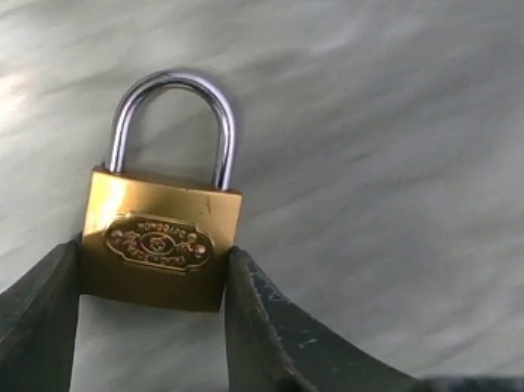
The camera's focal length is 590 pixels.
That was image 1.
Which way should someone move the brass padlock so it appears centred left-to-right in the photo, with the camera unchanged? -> right
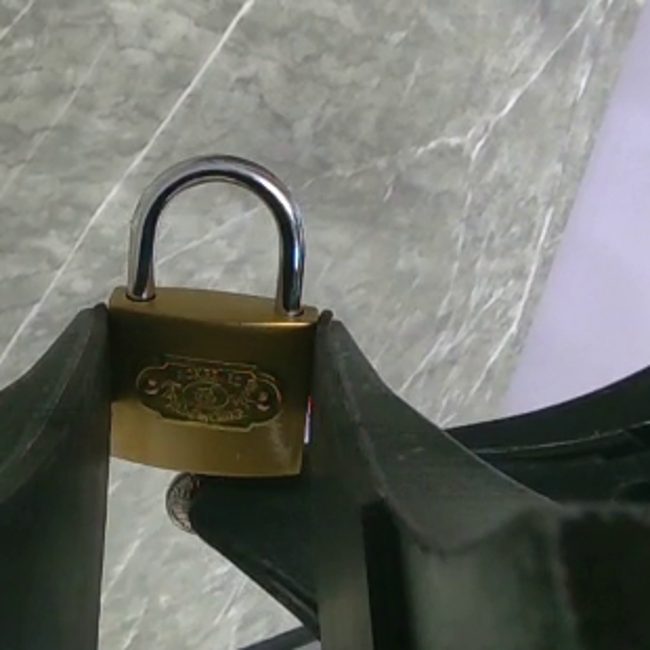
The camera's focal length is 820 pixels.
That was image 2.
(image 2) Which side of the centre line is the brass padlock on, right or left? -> left
